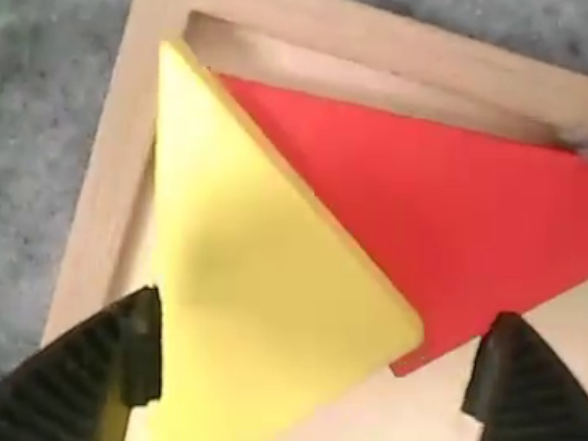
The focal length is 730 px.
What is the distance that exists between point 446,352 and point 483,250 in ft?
0.07

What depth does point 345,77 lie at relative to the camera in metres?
0.14

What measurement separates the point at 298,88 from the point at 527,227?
0.05 m

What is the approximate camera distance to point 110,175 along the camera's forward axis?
141 millimetres

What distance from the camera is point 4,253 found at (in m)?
0.15

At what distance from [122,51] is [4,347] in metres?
0.07

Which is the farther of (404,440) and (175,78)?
(404,440)

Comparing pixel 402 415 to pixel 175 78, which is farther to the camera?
pixel 402 415

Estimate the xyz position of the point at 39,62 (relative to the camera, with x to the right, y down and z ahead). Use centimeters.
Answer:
(-5.1, -3.2, 14.2)

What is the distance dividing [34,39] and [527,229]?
0.335 ft

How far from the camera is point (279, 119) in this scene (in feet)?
0.45

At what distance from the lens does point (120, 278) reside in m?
0.15

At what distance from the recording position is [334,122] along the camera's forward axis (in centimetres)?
13.8

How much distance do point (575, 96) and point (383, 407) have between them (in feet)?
0.24

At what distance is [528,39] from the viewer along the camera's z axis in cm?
14.3

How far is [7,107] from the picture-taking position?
5.70 inches

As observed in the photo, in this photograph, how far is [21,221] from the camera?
15.2 cm

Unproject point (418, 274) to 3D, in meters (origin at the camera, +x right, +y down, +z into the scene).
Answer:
(0.024, 0.010, 0.147)

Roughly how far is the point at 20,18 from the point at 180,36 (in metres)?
0.03

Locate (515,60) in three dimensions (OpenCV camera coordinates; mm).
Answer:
(39, -28, 136)
